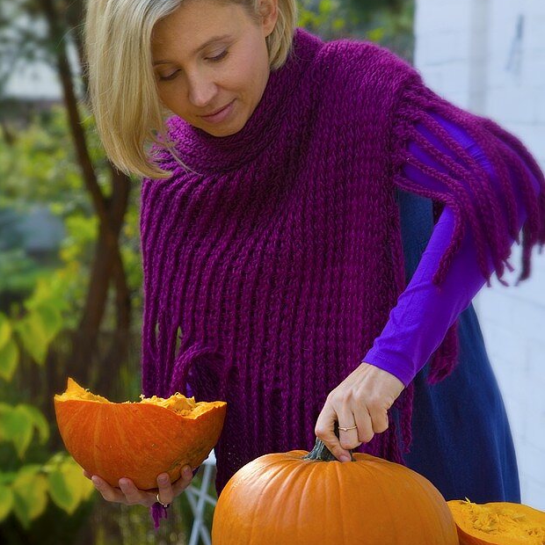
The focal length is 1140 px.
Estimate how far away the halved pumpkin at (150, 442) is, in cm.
134.9
